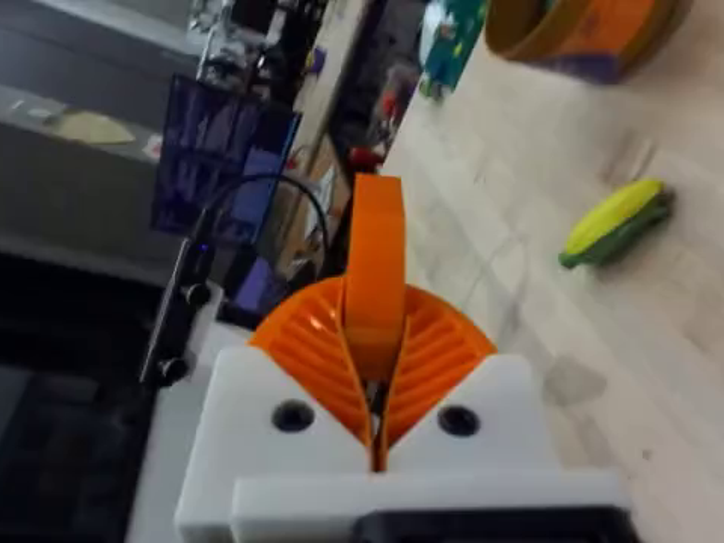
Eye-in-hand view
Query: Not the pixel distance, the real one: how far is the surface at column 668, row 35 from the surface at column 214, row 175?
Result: Close to 1577 millimeters.
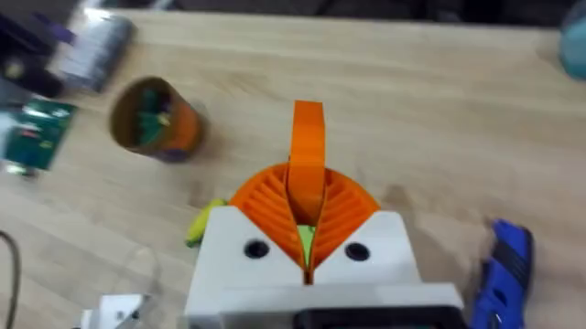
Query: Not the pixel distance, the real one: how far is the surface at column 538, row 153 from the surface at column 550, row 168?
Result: Close to 25 millimeters.
